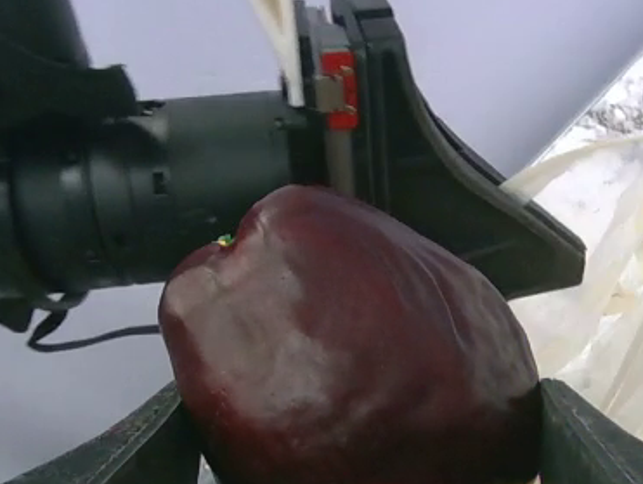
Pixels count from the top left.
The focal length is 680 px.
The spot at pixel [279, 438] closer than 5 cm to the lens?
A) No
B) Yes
A
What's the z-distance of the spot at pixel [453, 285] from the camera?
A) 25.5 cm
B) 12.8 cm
B
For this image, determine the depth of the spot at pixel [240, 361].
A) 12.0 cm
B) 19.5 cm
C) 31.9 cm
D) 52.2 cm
A
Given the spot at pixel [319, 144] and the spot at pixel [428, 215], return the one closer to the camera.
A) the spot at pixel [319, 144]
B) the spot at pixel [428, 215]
A
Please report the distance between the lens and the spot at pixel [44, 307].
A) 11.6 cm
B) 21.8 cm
B
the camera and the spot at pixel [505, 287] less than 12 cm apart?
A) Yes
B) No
B
